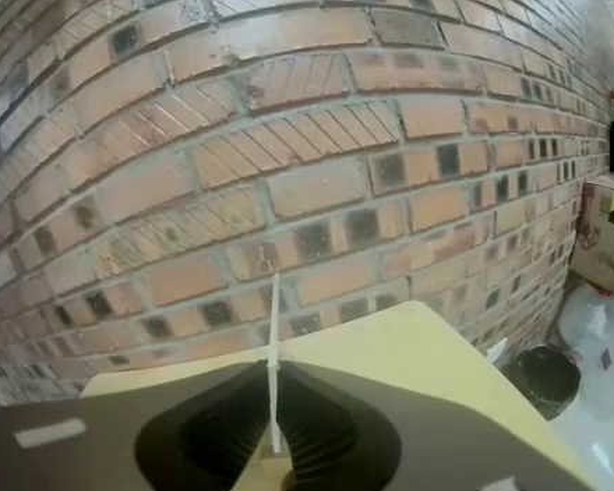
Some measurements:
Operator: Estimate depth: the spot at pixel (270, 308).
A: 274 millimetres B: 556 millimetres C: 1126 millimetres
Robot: A
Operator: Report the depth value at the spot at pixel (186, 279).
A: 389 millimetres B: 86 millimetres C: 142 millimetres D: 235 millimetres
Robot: D
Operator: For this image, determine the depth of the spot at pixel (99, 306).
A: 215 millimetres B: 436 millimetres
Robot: A
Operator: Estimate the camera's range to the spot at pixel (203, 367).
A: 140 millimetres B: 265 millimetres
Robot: B
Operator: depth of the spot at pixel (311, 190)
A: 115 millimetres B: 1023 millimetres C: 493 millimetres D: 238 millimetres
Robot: D
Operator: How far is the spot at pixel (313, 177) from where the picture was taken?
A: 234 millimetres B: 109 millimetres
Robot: A
